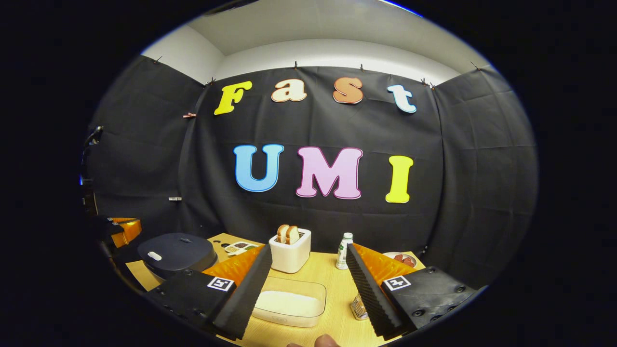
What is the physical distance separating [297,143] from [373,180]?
1.663 ft

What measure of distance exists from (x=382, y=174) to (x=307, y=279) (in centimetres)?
73.3

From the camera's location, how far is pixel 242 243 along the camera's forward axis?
727 millimetres

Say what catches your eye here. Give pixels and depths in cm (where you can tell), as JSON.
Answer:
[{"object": "small bottle", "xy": [343, 250]}, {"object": "small dish", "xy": [238, 247], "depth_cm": 66.6}, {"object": "chopstick holder", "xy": [359, 307]}, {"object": "wooden table", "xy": [332, 284], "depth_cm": 45.6}, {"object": "white toaster", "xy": [289, 250], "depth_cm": 51.8}, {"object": "pale button", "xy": [154, 256]}]

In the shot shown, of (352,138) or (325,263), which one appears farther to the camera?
(352,138)

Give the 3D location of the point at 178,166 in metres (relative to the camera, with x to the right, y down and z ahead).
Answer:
(-0.946, -0.087, 0.818)

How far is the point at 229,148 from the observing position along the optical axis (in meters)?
0.91

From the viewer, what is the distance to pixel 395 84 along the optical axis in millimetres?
855

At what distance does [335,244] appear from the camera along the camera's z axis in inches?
32.64

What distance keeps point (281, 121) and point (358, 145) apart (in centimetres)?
50.0

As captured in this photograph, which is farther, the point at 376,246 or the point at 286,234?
the point at 376,246

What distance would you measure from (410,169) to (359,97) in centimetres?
63.2

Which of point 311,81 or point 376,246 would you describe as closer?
point 376,246

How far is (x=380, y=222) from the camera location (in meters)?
0.81

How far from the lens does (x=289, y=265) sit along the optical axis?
0.52 m

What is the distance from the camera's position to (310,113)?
0.89 metres

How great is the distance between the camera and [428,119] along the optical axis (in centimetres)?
82.0

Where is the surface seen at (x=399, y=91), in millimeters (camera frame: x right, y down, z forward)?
(682, -727, 840)
